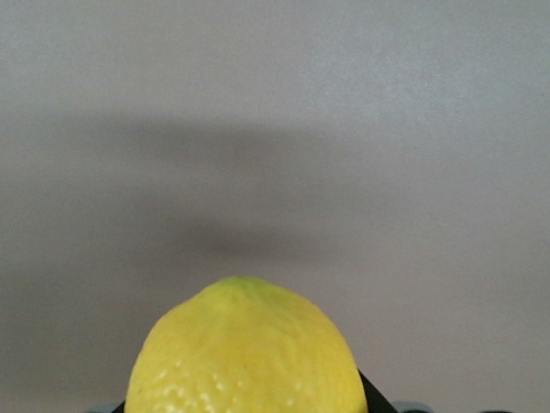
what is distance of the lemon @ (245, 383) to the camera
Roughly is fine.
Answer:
10 cm
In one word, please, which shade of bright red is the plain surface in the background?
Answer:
Grey
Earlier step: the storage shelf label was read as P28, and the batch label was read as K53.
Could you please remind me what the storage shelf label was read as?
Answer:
The storage shelf label was read as P28.
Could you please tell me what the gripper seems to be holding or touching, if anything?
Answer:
The gripper seems to be holding a yellow lemon.
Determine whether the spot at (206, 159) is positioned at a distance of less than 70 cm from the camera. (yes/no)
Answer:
yes
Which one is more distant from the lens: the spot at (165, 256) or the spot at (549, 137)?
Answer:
the spot at (165, 256)
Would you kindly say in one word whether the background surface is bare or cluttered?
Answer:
Bare
